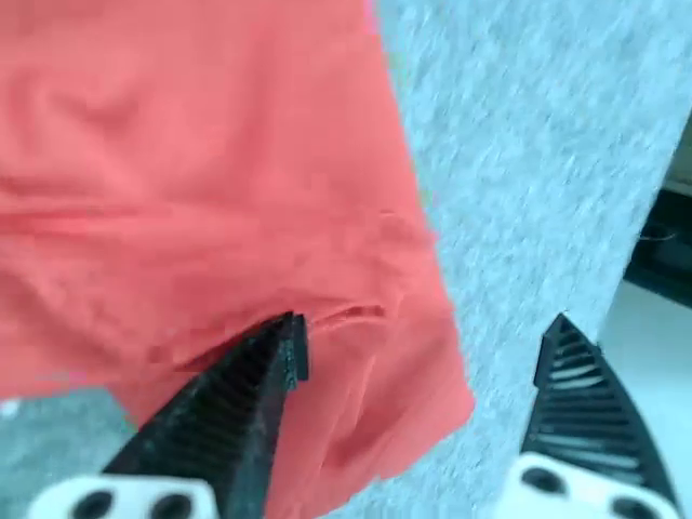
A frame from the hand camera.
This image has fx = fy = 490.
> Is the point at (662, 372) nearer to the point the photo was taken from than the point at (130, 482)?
No.
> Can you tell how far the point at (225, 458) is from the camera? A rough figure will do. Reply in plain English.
About 8 cm from the camera.
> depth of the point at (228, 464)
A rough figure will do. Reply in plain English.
Maybe 8 cm.
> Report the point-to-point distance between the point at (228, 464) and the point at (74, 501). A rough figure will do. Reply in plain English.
2 cm
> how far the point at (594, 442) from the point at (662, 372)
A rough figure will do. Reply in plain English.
~119 cm
